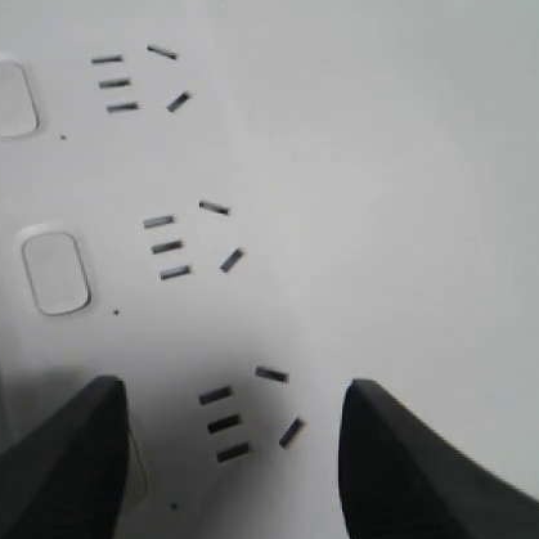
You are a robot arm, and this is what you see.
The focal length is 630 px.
> What's the remaining forward stroke to the power strip @ column 139, row 333?
1) 26 mm
2) 55 mm
1) 26 mm
> can u tell if the power strip @ column 139, row 333 is left or right of gripper
1) right
2) left
2) left
